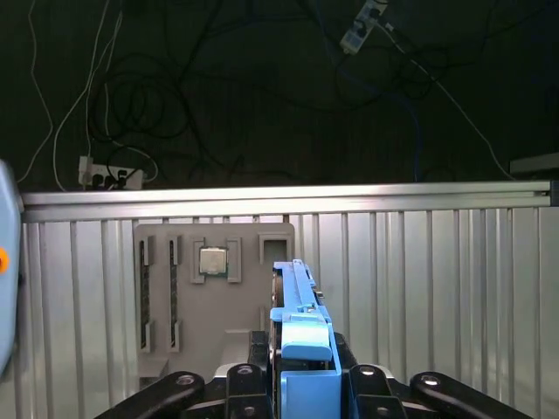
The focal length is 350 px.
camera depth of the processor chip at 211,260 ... 44.1 cm
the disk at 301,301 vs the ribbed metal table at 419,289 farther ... the ribbed metal table
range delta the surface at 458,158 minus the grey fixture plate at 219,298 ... 88.7 cm
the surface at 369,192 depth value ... 47.2 cm
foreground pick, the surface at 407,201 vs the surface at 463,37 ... the surface at 407,201
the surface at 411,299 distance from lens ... 48.2 cm
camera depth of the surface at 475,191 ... 48.1 cm
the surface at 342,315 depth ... 47.5 cm
